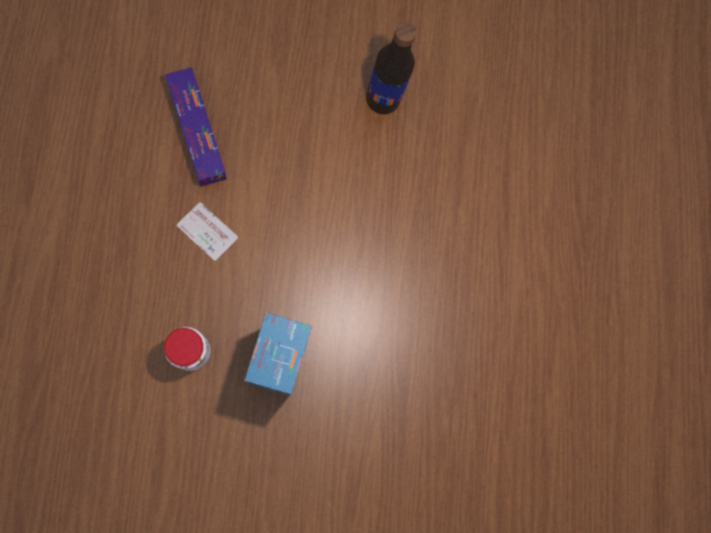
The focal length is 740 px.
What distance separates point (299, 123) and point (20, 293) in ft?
1.71

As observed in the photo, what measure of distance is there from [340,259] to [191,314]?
0.25 metres

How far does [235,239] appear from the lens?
3.906 feet

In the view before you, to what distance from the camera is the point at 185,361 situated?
3.444 feet

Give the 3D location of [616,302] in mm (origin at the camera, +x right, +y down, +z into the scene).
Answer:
(439, 61, 1238)

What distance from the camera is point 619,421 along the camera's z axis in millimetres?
1201

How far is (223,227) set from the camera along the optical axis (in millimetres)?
1192

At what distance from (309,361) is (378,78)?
45.6 cm

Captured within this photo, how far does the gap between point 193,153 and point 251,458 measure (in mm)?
489

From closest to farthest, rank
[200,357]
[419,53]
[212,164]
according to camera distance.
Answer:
[200,357]
[212,164]
[419,53]

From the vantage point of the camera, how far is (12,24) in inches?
48.00

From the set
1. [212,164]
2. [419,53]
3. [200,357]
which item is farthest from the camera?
[419,53]

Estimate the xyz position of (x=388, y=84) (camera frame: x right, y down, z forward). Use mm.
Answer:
(52, -282, 1142)

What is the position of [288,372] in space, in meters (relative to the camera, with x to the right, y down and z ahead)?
(-0.090, 0.143, 0.989)

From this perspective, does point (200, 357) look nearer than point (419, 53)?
Yes

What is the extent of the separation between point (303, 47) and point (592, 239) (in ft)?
1.95

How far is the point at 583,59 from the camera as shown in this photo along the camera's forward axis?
4.316 feet

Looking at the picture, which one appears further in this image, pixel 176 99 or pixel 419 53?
pixel 419 53

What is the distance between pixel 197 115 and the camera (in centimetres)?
118.6

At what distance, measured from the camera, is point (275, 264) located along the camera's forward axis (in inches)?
46.88

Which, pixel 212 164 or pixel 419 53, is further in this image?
pixel 419 53

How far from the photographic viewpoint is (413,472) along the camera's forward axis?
1153mm

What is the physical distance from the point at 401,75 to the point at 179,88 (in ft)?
1.19
